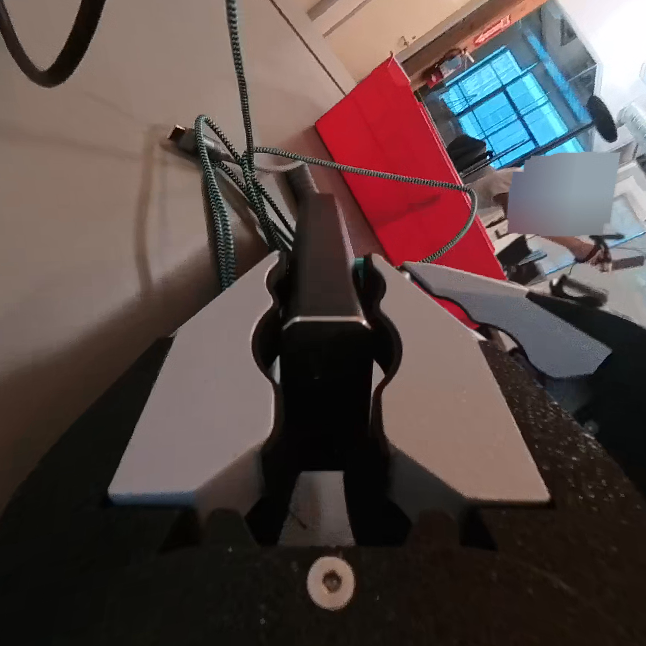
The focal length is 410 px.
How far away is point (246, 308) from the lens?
10.4 centimetres

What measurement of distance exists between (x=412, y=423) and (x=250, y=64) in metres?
0.368

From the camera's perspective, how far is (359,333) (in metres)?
0.098

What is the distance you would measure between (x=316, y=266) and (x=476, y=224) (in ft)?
1.120

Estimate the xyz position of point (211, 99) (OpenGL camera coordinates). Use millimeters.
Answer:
(-71, 142, -250)

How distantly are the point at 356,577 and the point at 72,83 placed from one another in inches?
7.58

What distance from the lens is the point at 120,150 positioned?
165mm

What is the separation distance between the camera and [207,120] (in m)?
0.219

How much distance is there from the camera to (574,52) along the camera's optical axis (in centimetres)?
459.7

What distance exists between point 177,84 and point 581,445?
25.2 centimetres

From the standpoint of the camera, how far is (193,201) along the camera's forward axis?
0.639ft

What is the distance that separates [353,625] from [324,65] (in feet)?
2.405

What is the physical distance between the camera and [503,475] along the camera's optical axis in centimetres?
6.8

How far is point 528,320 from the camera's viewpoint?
0.615 feet

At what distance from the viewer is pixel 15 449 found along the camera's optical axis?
0.098 metres

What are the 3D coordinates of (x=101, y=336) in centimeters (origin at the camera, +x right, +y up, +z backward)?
(-6.8, -0.3, -12.7)

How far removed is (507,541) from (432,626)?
0.018 meters

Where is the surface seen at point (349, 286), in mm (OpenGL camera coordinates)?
(7, 11, -112)
